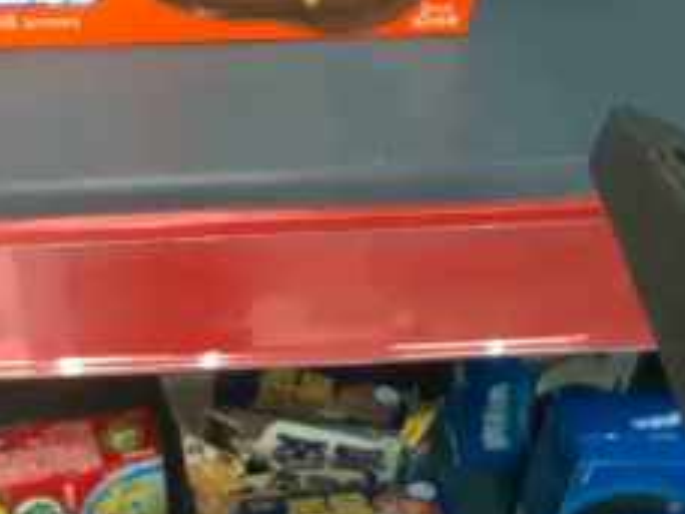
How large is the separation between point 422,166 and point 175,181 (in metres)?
0.056

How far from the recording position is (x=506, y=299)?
9.37 inches

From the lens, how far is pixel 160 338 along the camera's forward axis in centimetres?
22.2

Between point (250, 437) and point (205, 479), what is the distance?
0.096 feet

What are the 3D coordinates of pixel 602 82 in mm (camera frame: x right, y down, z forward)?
(65, -45, 268)

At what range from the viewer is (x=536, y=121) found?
0.826 feet

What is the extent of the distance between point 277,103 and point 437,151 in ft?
0.130

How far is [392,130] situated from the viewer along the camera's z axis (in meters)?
0.240

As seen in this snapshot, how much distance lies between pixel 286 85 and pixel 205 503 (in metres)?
0.284

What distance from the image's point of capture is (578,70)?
27.1 centimetres

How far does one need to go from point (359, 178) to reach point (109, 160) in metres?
0.056

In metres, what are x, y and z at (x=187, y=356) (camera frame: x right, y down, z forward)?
(-0.036, 0.023, 0.227)

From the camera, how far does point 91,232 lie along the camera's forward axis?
20.5 centimetres

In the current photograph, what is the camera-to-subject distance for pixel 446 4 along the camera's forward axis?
26.5 centimetres

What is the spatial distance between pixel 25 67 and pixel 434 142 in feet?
0.338

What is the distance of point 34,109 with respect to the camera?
228mm

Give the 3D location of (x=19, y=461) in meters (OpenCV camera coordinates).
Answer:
(-0.151, 0.097, 0.450)

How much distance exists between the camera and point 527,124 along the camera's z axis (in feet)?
0.821
